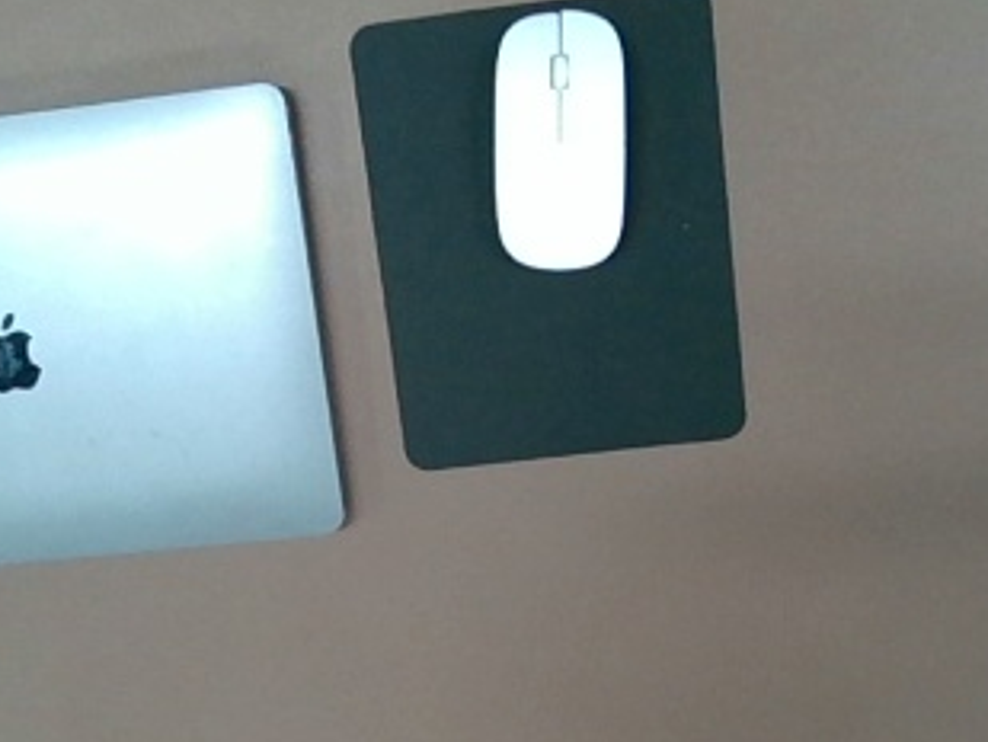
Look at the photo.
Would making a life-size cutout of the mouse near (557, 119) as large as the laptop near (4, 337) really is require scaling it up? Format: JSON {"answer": "yes"}
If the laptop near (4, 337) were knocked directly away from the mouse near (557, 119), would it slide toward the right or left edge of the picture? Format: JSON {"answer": "left"}
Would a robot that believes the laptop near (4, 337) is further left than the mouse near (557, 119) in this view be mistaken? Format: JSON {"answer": "no"}
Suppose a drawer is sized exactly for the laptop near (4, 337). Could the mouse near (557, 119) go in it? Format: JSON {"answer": "yes"}
